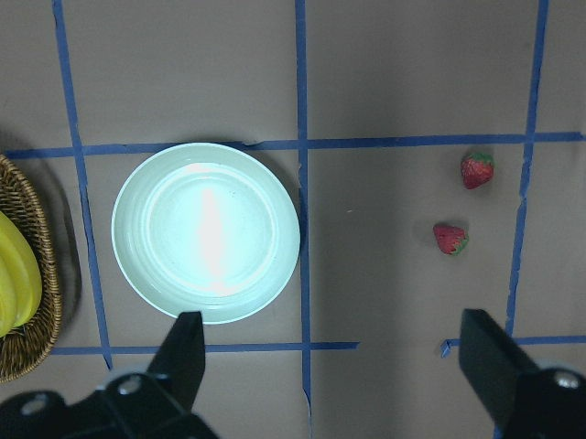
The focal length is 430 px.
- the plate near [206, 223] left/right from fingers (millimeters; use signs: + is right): -120
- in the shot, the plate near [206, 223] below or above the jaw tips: above
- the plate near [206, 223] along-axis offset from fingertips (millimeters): 301
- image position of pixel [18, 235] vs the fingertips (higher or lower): higher
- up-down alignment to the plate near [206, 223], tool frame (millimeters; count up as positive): -30
